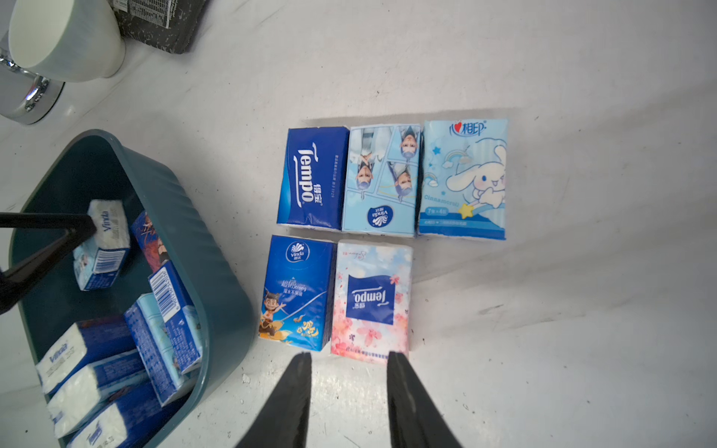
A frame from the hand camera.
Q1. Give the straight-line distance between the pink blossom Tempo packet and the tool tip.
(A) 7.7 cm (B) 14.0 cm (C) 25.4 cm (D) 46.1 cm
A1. (A) 7.7 cm

